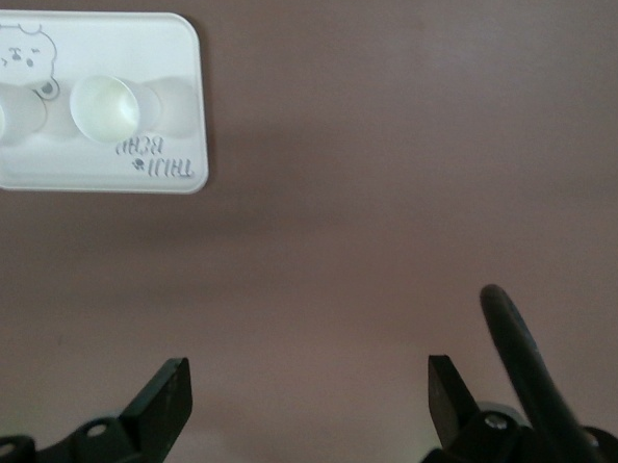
Input: Does reaching the cup mean moving the hand left or right? Format: JSON
Output: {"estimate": "left"}
Input: how far forward must the claw go to be level with the cup
Measure in inches. No need to be exact. Format: JSON
Output: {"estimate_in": 13}
Input: Compute the up-down displacement of the cup from the gripper's pointing axis in the gripper frame. Measure in inches. No need to be exact. Format: JSON Use signs: + is up.
Output: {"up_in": 6}
